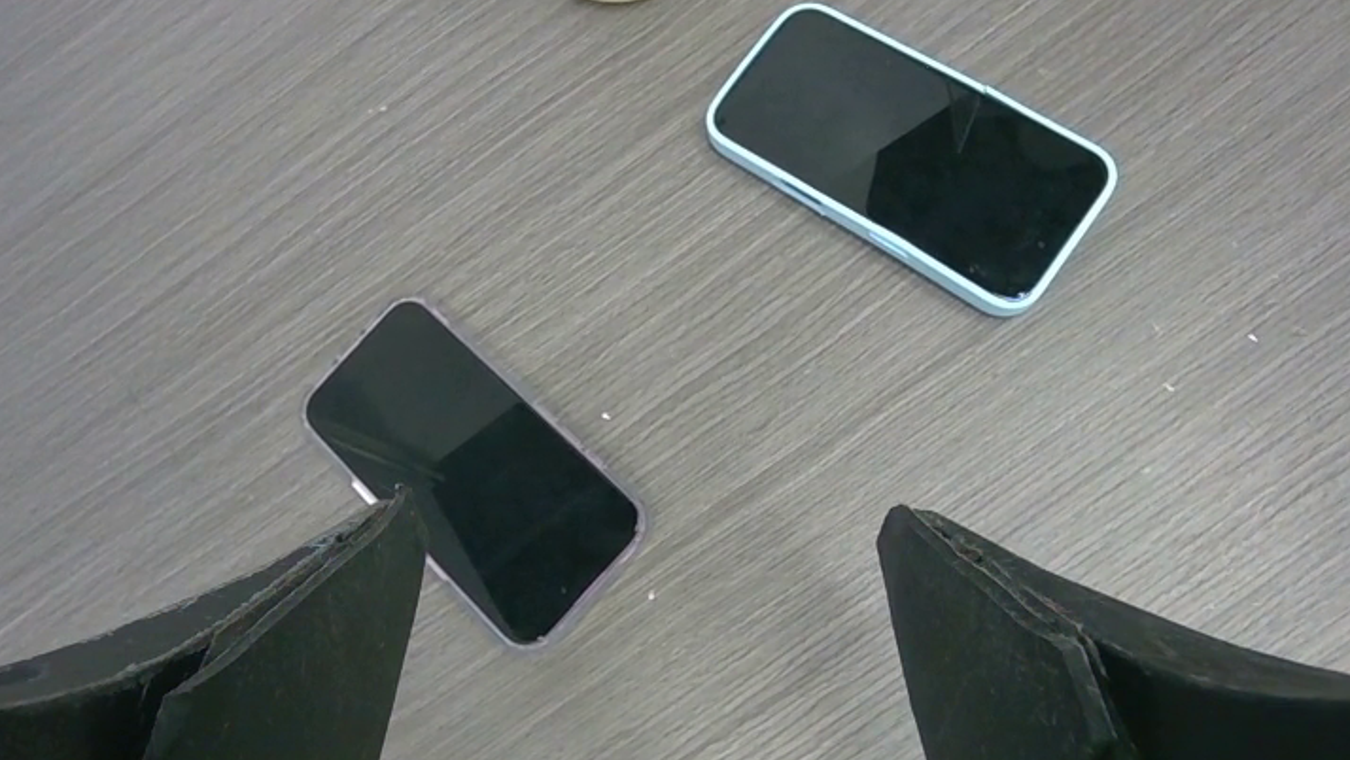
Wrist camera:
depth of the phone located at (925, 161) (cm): 31.7
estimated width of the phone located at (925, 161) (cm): 7.9
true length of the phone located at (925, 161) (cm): 15.1
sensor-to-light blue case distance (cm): 29.9
